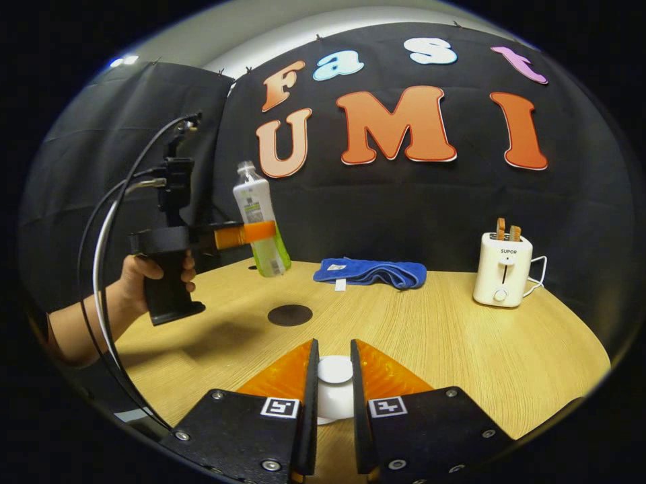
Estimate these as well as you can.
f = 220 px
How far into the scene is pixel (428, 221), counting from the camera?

56.1 cm

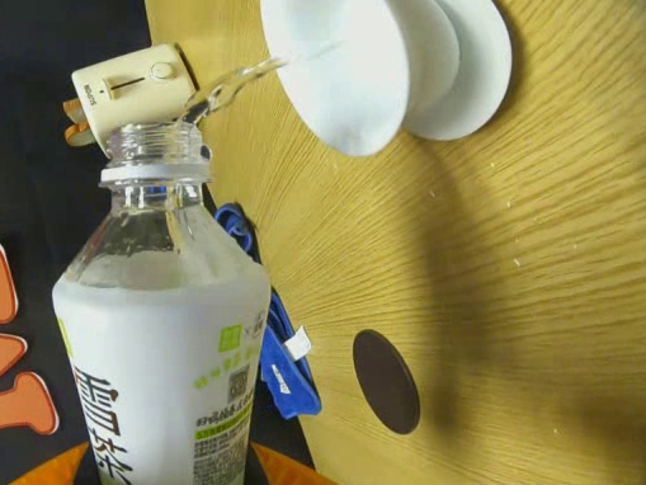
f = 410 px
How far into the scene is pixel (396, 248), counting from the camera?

24.5 cm

